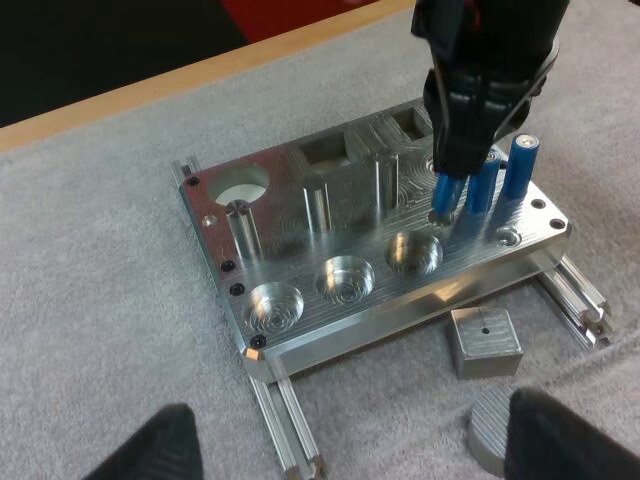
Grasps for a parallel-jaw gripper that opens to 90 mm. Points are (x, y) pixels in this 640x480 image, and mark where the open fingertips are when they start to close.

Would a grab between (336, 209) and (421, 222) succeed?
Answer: No

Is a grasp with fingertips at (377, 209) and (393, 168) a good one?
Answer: Yes

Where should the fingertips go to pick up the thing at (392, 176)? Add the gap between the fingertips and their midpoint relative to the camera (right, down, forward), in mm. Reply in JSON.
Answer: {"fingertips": [[367, 180], [402, 194]], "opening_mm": 30, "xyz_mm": [38, -47, 446]}

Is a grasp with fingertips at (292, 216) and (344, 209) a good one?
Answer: Yes

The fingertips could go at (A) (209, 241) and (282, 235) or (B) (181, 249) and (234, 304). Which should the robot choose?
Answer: A

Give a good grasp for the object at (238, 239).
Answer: [[218, 245], [272, 230]]

